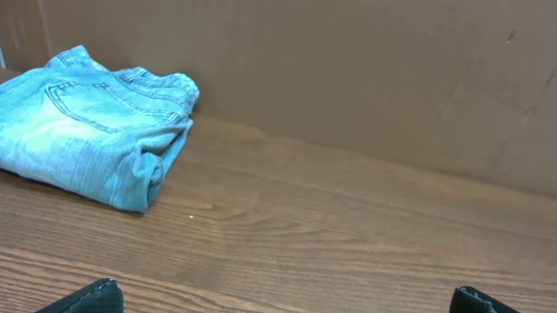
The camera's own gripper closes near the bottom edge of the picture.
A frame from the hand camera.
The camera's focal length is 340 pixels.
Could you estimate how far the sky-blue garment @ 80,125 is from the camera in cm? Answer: The camera is 36.7 cm from the sky-blue garment @ 80,125.
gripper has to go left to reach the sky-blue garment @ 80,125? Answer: yes
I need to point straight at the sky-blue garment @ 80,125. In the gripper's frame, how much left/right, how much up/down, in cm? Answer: To center the sky-blue garment @ 80,125 on the tool axis, the gripper moves 22.5 cm left and 3.9 cm down.
